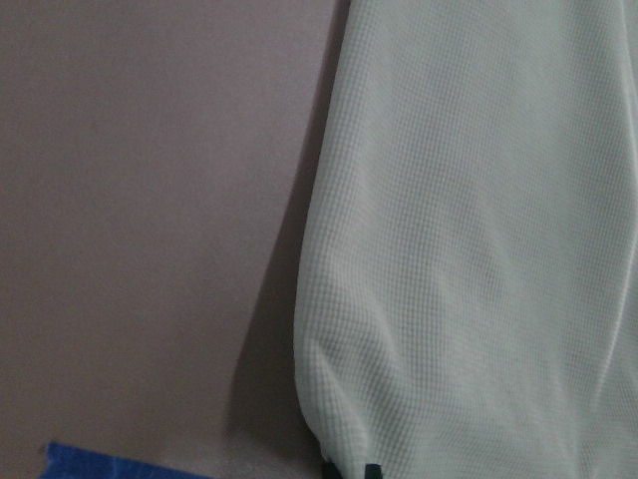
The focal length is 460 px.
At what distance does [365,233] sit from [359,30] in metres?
0.081

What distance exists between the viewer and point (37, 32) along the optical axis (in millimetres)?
132

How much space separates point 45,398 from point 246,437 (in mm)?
63

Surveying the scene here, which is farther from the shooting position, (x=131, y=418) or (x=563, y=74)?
(x=563, y=74)

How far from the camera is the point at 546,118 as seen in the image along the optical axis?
0.238 metres

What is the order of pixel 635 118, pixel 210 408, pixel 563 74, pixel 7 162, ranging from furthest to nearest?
pixel 635 118
pixel 563 74
pixel 210 408
pixel 7 162

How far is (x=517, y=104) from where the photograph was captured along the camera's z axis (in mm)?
228

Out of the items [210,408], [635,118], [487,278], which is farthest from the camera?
[635,118]

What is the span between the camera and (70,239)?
134 millimetres

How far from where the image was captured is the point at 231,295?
0.156m

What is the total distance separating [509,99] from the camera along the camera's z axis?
0.226 meters

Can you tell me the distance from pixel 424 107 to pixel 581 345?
0.497 ft

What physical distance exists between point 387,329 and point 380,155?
0.226 ft

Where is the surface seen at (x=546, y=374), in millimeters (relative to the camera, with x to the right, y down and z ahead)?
(111, 65, 227)

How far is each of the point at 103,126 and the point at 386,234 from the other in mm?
107

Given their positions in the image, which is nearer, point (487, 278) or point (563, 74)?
point (487, 278)

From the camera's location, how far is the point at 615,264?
261 mm

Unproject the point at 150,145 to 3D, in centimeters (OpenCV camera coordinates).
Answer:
(-5.3, -3.0, 14.6)

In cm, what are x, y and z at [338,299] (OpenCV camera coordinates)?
(0.7, 2.0, 16.3)

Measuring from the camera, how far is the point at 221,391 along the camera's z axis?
0.500 ft

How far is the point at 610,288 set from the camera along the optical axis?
25.8 cm

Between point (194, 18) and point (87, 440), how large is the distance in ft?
0.446

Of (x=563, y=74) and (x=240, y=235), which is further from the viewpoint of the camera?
(x=563, y=74)
